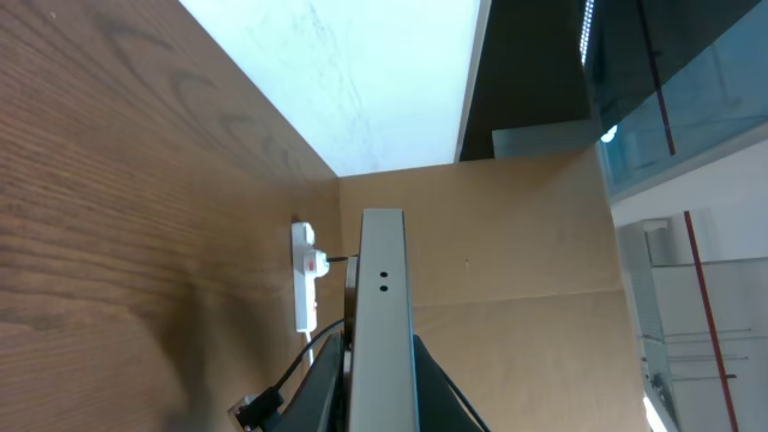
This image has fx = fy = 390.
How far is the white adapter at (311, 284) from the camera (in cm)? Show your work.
True span ~ 20.8 cm
Edge pixels: (308, 224), (314, 329)
Apparent span = sqrt((314 - 308)**2 + (329 - 224)**2) = 105 px
Depth = focal length * true span / apparent span = 390 * 20.8 / 105 = 77.3 cm
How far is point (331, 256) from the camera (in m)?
1.070
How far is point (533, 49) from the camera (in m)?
0.861
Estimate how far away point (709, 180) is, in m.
2.075
